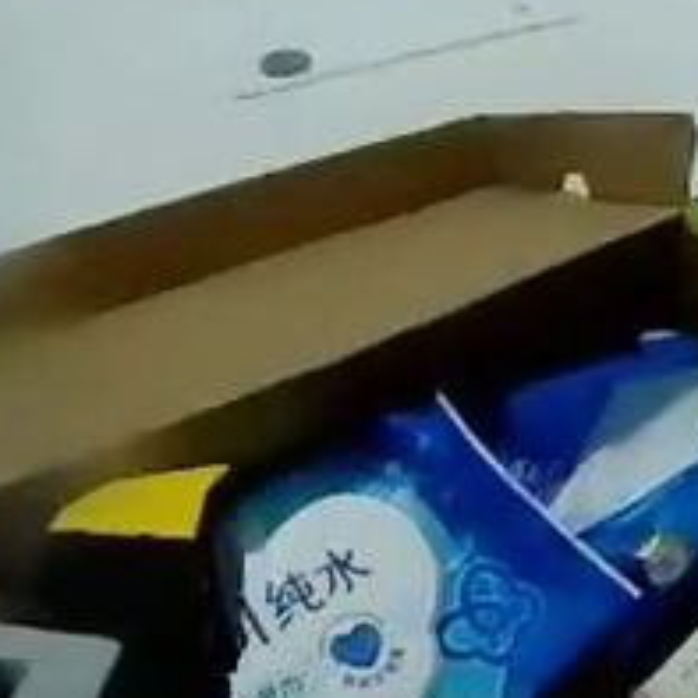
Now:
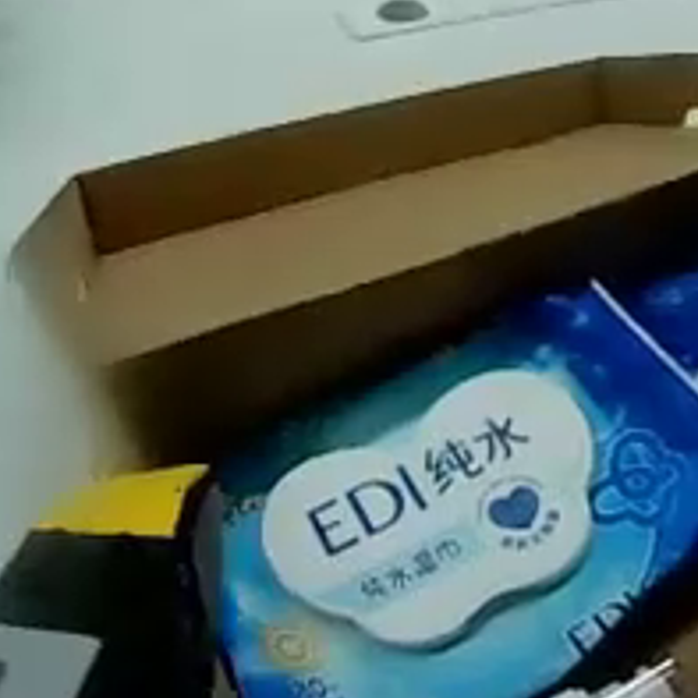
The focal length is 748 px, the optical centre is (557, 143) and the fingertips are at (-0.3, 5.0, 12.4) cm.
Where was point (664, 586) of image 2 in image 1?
out of view
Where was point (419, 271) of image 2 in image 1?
[279, 382]
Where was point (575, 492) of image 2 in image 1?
[420, 628]
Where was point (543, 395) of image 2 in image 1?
[388, 521]
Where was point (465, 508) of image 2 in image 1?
[308, 644]
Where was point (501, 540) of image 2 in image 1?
[343, 678]
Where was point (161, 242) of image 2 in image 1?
[22, 348]
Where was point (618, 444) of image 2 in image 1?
[467, 574]
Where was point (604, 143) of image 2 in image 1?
[481, 212]
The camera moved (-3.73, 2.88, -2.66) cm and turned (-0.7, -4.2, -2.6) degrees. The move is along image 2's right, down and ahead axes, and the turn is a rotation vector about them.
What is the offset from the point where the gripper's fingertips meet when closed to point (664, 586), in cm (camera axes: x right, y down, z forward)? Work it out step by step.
Match in image 1: out of view, so can't triangulate
Depth by eye ≈ 19.1 cm
Right of the camera ≈ 3.2 cm
Down from the camera ≈ 13.1 cm
From the fingertips = (right, down, depth) - fingertips = (3.2, 13.1, 19.1) - (-0.3, 5.0, 12.4) = (3.5, 8.1, 6.7) cm
Between the fingers? no
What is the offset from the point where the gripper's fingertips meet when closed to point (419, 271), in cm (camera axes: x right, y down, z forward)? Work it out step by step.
Match in image 1: (279, 382)
Lens distortion: too large to triangulate
Depth by eye ≈ 22.4 cm
Right of the camera = (x - centre x) × depth / focal length = (419 - 557) × 22.4 / 748 = -4.1 cm
Down from the camera = (y - centre y) × depth / focal length = (271 - 143) × 22.4 / 748 = 3.8 cm
From the fingertips = (right, down, depth) - fingertips = (-4.1, 3.8, 22.4) - (-0.3, 5.0, 12.4) = (-3.8, -1.2, 10.0) cm
Between the fingers? no
